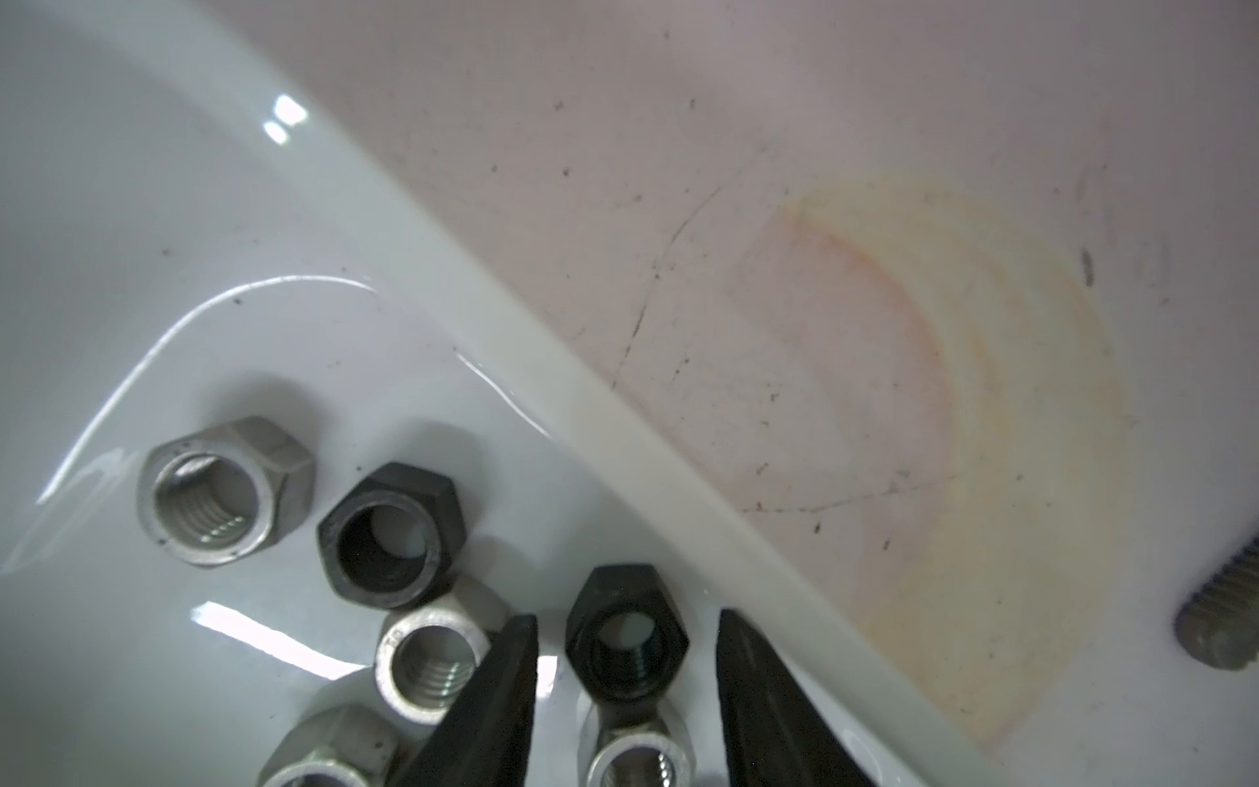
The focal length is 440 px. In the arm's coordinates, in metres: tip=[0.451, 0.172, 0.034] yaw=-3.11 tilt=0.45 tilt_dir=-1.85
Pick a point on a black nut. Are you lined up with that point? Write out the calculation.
Black nut: pixel (382, 578)
Spot straight below the gripper: (621, 620)
Offset right in the picture: about -0.050 m
Offset up in the picture: about 0.015 m
Picture right, in the arm's axes = (cos(yaw), sin(yaw)) = (cos(-3.11), sin(-3.11)) = (-1.000, -0.032)
Picture up, in the arm's axes = (-sin(yaw), cos(yaw)) = (0.032, -1.000)
Move = offset right * picture right + offset up * picture up = -0.050 * (-1.000, -0.032) + 0.015 * (0.032, -1.000) = (0.050, -0.013) m
Target = tip + move = (0.451, 0.172) + (0.050, -0.013) = (0.501, 0.159) m
Distance to move = sqrt(0.050^2 + (-0.013)^2) = 0.052 m
Lined up (within 0.02 m)? 0.052 >= 0.02, so no
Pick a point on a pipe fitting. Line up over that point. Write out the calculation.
Pipe fitting: pixel (435, 641)
Spot straight below the gripper: (621, 620)
Offset right in the picture: about -0.041 m
Offset up in the picture: about -0.003 m
Picture right, in the arm's axes = (cos(yaw), sin(yaw)) = (cos(-3.11), sin(-3.11)) = (-1.000, -0.032)
Picture up, in the arm's axes = (-sin(yaw), cos(yaw)) = (0.032, -1.000)
Move = offset right * picture right + offset up * picture up = -0.041 * (-1.000, -0.032) + (-0.003) * (0.032, -1.000) = (0.041, 0.004) m
Target = tip + move = (0.451, 0.172) + (0.041, 0.004) = (0.492, 0.176) m
Distance to move = sqrt(0.041^2 + 0.004^2) = 0.041 m
Lined up before moving (within 0.02 m)? 0.041 >= 0.02, so no
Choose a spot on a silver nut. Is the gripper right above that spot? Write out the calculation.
Silver nut: pixel (225, 490)
Spot straight below the gripper: (621, 620)
Offset right in the picture: about -0.081 m
Offset up in the picture: about 0.032 m
Picture right, in the arm's axes = (cos(yaw), sin(yaw)) = (cos(-3.11), sin(-3.11)) = (-1.000, -0.032)
Picture up, in the arm's axes = (-sin(yaw), cos(yaw)) = (0.032, -1.000)
Move = offset right * picture right + offset up * picture up = -0.081 * (-1.000, -0.032) + 0.032 * (0.032, -1.000) = (0.082, -0.029) m
Target = tip + move = (0.451, 0.172) + (0.082, -0.029) = (0.533, 0.143) m
Distance to move = sqrt(0.082^2 + (-0.029)^2) = 0.087 m
Lined up (within 0.02 m)? 0.087 >= 0.02, so no
